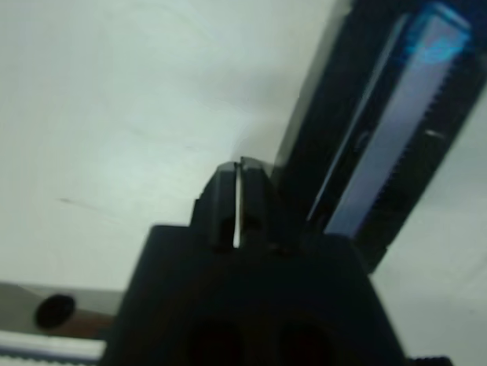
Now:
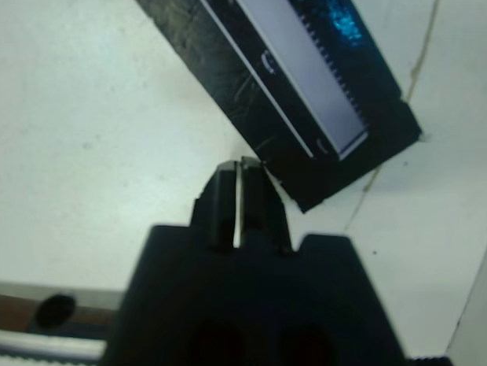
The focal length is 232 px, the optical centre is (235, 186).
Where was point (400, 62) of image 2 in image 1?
out of view
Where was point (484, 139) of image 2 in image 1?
out of view
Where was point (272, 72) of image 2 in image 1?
moved
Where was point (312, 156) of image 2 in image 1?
moved
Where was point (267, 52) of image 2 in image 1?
moved
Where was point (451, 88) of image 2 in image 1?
out of view
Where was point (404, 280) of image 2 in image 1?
out of view
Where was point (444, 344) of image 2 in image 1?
out of view
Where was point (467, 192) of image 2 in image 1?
out of view
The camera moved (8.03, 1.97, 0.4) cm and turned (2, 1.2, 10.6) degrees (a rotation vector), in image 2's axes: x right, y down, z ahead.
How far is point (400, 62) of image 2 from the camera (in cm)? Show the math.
Match in image 1: out of view, so can't triangulate
Depth ≈ 9.7 cm
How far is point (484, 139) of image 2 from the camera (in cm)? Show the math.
Match in image 1: out of view, so can't triangulate
Depth ≈ 10.8 cm
